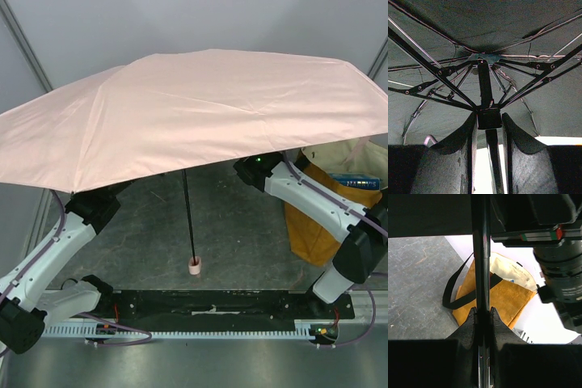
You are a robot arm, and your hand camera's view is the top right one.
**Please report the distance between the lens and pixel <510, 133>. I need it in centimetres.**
9.3

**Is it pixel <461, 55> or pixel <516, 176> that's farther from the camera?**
pixel <461, 55>

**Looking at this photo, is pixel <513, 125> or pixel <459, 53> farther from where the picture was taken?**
pixel <459, 53>

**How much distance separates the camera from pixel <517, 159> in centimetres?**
6.2

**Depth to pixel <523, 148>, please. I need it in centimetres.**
6.9

